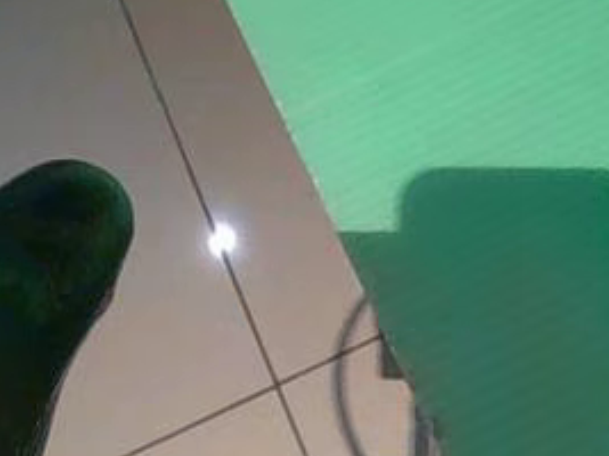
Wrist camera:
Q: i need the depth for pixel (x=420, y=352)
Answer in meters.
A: 0.164 meters
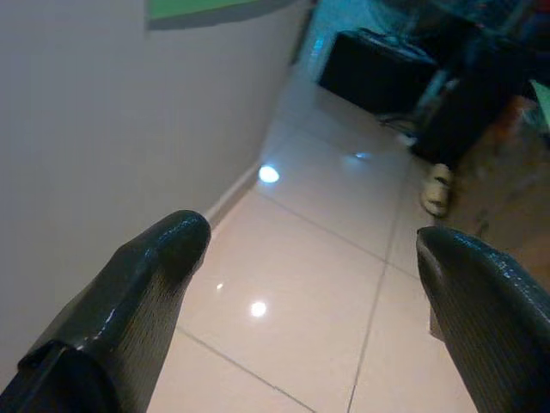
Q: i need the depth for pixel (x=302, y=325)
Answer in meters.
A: 0.906 meters
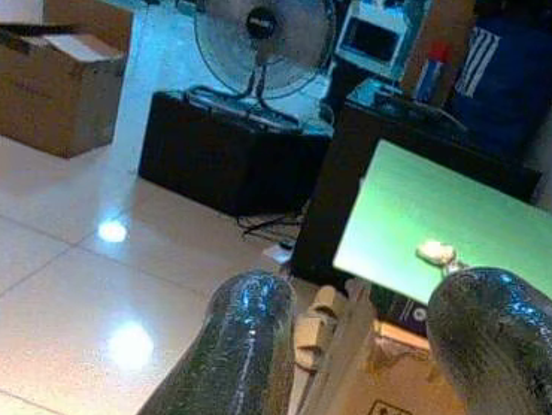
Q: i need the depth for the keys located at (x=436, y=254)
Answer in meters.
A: 0.733 meters
